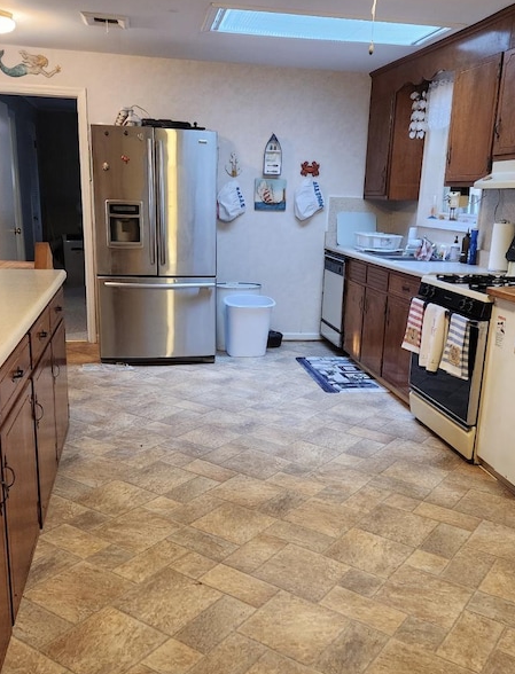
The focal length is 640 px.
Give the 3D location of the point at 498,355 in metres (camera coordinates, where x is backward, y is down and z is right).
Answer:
(-3.11, 0.09, 1.18)

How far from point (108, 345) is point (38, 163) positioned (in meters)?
5.03

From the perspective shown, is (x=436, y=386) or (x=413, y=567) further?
(x=436, y=386)

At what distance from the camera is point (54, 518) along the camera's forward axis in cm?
272

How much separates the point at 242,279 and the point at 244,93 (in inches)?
62.1

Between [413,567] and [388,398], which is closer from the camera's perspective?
[413,567]

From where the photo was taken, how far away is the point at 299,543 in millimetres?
2570

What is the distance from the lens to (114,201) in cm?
494

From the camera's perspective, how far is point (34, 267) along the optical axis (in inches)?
142

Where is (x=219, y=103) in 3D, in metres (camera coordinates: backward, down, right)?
(-5.59, -1.97, -0.32)

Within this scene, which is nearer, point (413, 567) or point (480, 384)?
point (413, 567)

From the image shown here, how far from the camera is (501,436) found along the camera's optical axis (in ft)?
10.1

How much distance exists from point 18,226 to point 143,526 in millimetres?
4921

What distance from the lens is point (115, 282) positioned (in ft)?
16.5

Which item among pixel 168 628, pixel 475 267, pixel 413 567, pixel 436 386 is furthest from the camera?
pixel 475 267

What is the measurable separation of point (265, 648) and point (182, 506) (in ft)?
3.28

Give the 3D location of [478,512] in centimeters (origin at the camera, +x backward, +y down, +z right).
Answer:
(-285, 80, 100)

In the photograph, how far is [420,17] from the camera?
12.8 ft

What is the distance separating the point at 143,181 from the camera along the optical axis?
4.92m

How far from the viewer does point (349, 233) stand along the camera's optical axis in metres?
5.97

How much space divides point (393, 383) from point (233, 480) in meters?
1.79

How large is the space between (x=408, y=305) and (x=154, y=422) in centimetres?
181

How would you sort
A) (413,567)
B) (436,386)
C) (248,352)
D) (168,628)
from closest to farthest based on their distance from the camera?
(168,628), (413,567), (436,386), (248,352)
